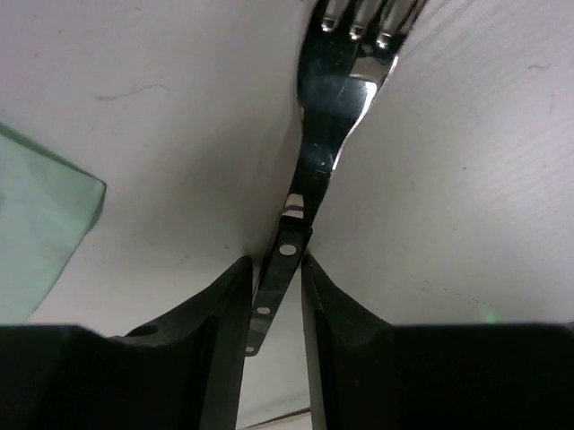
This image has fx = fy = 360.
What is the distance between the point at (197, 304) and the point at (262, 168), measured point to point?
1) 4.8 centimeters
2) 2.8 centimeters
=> 1) 4.8 centimeters
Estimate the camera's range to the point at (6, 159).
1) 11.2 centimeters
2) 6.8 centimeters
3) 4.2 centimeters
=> 1) 11.2 centimeters
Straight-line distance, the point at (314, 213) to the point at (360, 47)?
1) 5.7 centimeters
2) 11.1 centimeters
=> 1) 5.7 centimeters
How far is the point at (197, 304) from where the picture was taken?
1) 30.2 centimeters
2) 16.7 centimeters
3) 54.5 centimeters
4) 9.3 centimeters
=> 4) 9.3 centimeters
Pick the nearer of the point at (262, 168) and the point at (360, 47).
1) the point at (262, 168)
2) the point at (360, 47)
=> 2) the point at (360, 47)
